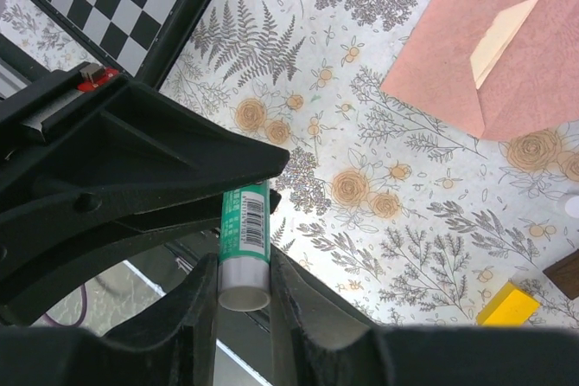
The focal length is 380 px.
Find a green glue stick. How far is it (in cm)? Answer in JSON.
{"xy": [244, 277], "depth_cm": 12.4}
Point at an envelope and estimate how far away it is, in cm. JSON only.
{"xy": [544, 88], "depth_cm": 33.5}
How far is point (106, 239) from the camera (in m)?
0.152
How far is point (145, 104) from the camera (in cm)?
16.7
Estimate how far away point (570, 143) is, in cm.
33.6
